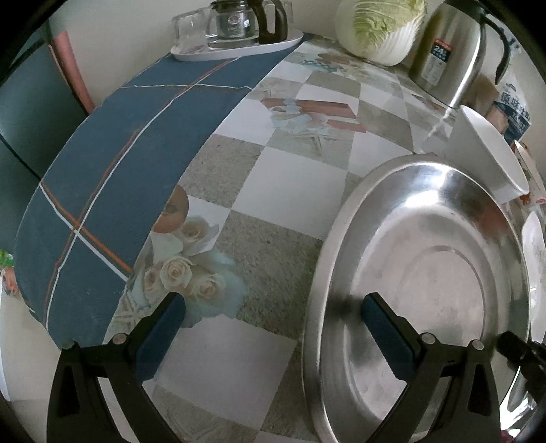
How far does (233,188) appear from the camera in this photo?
14.1 cm

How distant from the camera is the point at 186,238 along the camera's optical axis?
127 millimetres

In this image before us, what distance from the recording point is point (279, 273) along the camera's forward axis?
4.68 inches

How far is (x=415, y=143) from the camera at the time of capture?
0.549 feet

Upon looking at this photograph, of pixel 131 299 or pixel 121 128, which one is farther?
pixel 121 128

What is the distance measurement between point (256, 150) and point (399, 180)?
0.350 feet

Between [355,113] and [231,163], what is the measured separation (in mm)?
140

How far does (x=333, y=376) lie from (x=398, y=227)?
10.6 cm

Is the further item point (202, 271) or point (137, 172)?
point (137, 172)

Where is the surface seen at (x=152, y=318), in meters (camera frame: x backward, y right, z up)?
(-0.077, -0.053, -0.037)

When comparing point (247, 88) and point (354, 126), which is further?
point (247, 88)

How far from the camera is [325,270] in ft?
0.288

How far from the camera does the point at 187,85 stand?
0.678ft

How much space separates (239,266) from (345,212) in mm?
67

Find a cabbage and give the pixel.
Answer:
(379,27)

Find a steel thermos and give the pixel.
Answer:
(450, 47)

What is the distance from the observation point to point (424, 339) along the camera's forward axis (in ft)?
0.194

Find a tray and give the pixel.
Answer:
(238, 51)

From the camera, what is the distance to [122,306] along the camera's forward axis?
0.108m

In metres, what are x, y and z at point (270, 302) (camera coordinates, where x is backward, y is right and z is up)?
(-0.112, -0.001, -0.038)

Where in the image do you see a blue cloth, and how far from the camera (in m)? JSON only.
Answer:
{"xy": [119, 153], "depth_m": 0.162}
